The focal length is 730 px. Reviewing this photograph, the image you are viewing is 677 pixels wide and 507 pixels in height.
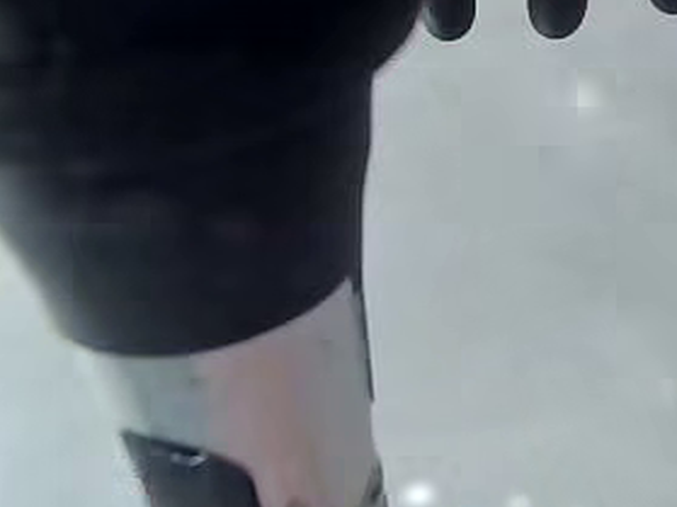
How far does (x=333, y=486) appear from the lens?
2.93 inches

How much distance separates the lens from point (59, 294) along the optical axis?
0.206 ft

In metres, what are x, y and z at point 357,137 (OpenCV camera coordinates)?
(0.002, -0.010, 0.063)

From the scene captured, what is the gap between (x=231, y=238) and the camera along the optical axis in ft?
0.191

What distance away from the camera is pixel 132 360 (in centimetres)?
6.4

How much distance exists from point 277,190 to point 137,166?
0.034 ft

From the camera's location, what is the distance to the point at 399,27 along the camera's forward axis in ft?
0.199

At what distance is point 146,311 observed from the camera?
0.200 ft

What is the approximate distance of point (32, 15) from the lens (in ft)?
0.159

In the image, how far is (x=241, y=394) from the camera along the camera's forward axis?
0.211 feet

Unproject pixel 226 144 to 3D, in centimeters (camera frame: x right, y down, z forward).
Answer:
(-0.8, -0.8, 5.4)

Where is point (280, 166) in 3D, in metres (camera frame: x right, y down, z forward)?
(-0.004, -0.007, 0.057)

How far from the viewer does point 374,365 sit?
0.202 m
